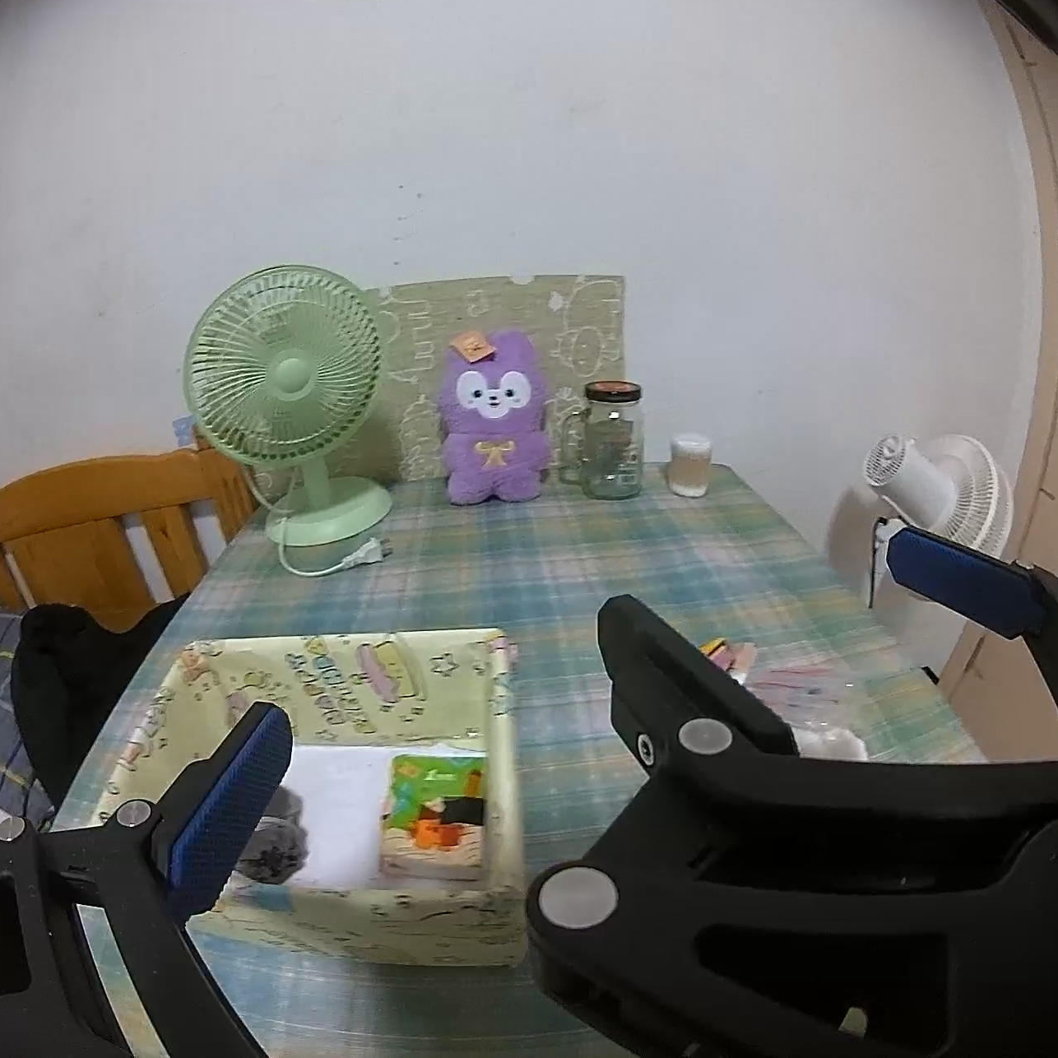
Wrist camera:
Q1. If the purple plush were turned to face the green fan, would it be facing to the left or right in the photo?
a: right
b: left
A1. b: left

Q2. In the camera's image, would moving the green fan straight to the right head it toward the purple plush?
a: yes
b: no
A2. a: yes

